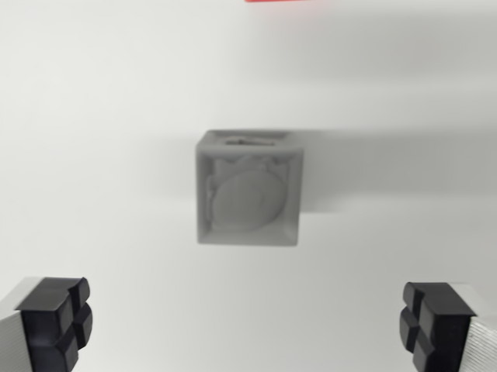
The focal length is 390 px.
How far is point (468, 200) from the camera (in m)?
0.25
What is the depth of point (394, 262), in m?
0.27
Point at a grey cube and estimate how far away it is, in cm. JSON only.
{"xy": [249, 170], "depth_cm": 19.6}
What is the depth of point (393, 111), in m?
0.24
